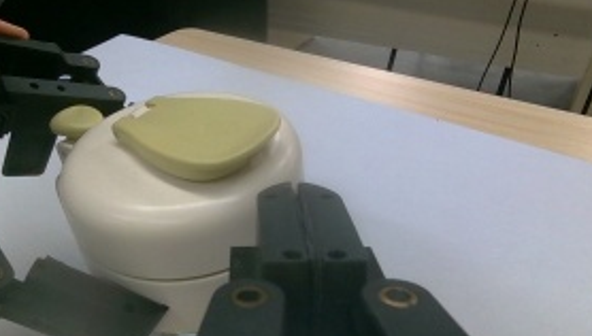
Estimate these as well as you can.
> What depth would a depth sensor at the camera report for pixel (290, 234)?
82 mm
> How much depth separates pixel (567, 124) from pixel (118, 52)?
120 mm
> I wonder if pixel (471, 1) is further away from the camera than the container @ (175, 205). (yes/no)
yes
